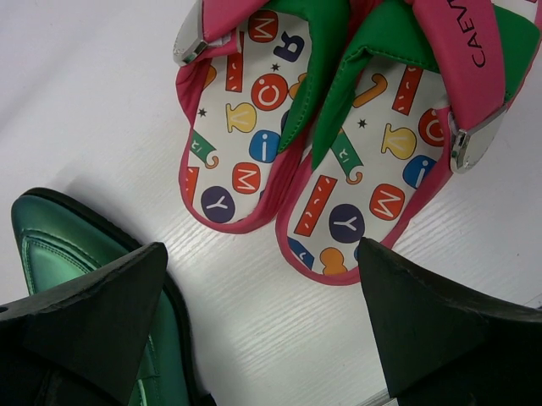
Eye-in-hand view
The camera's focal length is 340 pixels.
How far does the arm still need to advance before the fingertips are even with the flip-flop at (x=367, y=177)? Use meters.
Answer:
0.073 m
Compute the lateral displacement of the flip-flop at (x=367, y=177) from the center of the fingertips. Use meters.
Answer:
Right: 0.068 m
